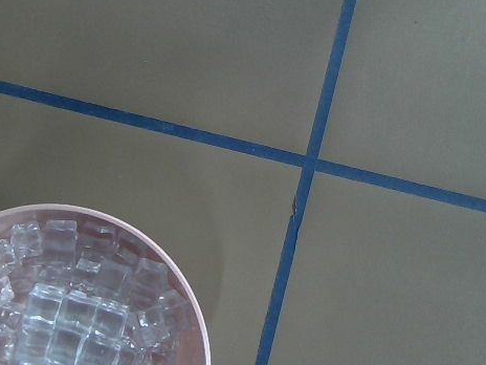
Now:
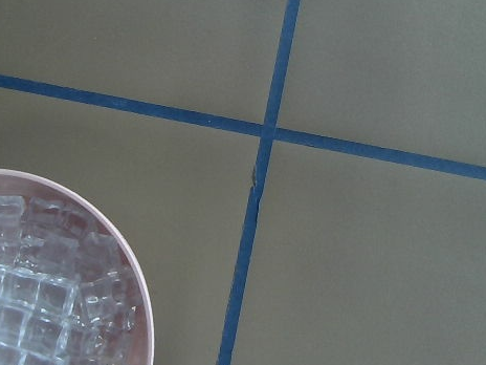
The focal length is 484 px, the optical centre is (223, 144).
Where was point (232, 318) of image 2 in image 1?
[267, 338]
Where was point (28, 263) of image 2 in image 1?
[82, 286]
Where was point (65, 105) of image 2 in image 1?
[113, 127]
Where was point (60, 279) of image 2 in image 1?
[113, 303]
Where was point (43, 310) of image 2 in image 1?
[98, 333]
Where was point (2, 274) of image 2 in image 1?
[59, 299]
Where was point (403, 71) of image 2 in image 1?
[443, 111]
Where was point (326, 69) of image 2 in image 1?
[369, 105]
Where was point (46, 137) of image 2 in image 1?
[94, 158]
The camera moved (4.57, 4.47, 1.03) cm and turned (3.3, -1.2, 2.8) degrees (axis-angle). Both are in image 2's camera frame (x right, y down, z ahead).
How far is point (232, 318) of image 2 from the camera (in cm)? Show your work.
In image 1: (267, 338)
Lens distortion: small
Without the rotation = (267, 338) rotated by (-3.3, 1.2, -2.8) degrees = (289, 369)
Shift in x = 289 - 232 = 57 px
Pixels from centre = 289 - 223 = 66 px
Depth = (focal length · move right - pixels from centre · move ahead) / shift = (484 · 4.57 - 66 · 1.03) / 57 = (2211.88 - 67.98) / 57 = 2143.9 / 57 = 37.6 cm
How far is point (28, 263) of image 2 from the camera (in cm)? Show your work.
In image 1: (82, 286)
Lens distortion: small
Without the rotation = (82, 286) rotated by (-3.3, 1.2, -2.8) degrees = (98, 323)
Shift in x = 98 - 28 = 70 px
Pixels from centre = 98 - 223 = -125 px
Depth = (focal length · move right - pixels from centre · move ahead) / shift = (484 · 4.57 - (-125) · 1.03) / 70 = (2211.88 - (-128.75)) / 70 = 2340.63 / 70 = 33.4 cm
